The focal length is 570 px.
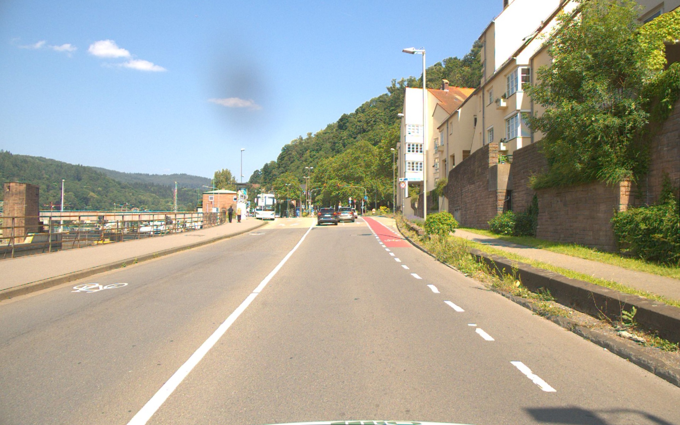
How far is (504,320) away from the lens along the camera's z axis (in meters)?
8.23

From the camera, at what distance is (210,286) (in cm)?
1154

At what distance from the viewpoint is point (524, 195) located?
2591 cm

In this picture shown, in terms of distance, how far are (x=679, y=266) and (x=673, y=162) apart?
12.2ft

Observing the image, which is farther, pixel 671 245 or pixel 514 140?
pixel 514 140

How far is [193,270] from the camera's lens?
14590 mm

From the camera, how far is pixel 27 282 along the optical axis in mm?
11458

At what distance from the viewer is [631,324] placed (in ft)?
22.9

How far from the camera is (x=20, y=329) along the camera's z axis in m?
7.58

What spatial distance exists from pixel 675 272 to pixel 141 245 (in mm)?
17842

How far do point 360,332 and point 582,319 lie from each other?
3063 millimetres

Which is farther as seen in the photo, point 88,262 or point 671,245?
point 88,262

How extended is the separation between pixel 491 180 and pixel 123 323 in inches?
928

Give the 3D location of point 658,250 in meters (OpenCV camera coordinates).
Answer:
(7.42, 0.94, 13.53)

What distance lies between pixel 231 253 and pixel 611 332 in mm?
14821

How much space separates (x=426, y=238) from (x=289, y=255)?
20.9 ft

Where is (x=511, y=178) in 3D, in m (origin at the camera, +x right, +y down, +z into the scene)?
(8.01, -1.41, 27.59)

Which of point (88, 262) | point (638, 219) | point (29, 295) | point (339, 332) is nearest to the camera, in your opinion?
point (339, 332)

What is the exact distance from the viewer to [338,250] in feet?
67.9

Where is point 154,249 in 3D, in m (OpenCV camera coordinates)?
(-6.86, 1.38, 20.52)

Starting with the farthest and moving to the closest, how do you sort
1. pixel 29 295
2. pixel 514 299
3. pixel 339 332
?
1. pixel 29 295
2. pixel 514 299
3. pixel 339 332

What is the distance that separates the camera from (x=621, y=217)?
15.3 meters

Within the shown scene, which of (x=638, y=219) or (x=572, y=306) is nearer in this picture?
(x=572, y=306)
